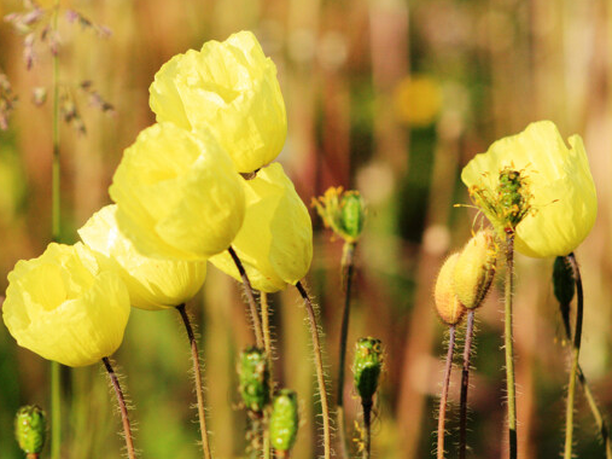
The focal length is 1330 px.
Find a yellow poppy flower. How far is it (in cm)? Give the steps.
Pixel: (226, 98)
Edge pixels: (170, 59), (284, 140)
Size in the image = √((284 − 170)² + (140 − 59)²) = 140 px
Physical size ≈ 3.5 cm
Depth = focal length × physical size / size in the image = 1330 × 3.5 / 140 = 33.2 cm
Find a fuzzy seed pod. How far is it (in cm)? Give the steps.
Pixel: (476, 269)
Edge pixels: (466, 307), (485, 230)
Size in the image = √((485 − 466)² + (307 − 230)²) = 79 px
Physical size ≈ 1.9 cm
Depth = focal length × physical size / size in the image = 1330 × 1.9 / 79 = 32.0 cm
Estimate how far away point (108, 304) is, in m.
0.312
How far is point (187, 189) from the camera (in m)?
0.291
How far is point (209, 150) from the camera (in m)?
0.290
